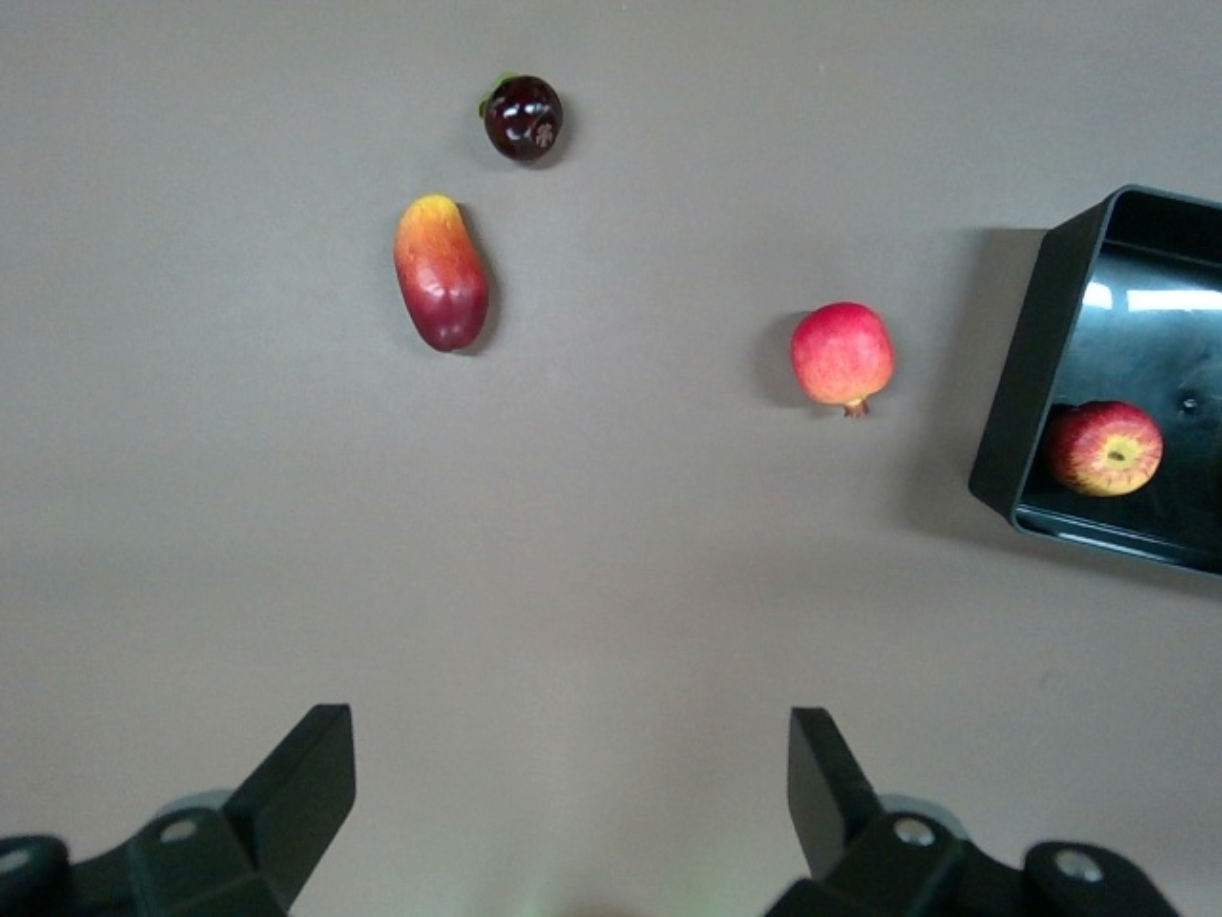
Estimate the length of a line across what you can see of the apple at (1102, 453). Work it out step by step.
True size ≈ 6.9 cm
Edge pixels: (1098, 495), (1109, 402)
Size in pixels = sqrt((1109 - 1098)^2 + (495 - 402)^2) = 94 px
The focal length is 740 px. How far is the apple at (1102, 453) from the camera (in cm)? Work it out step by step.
Distance = focal length * true size / size in pixels = 740 * 6.9 / 94 = 54.3 cm
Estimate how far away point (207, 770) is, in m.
0.707
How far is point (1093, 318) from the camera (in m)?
0.589
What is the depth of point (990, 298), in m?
0.593
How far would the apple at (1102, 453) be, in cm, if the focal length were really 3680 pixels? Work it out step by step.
Distance = focal length * true size / size in pixels = 3680 * 6.9 / 94 = 270.1 cm
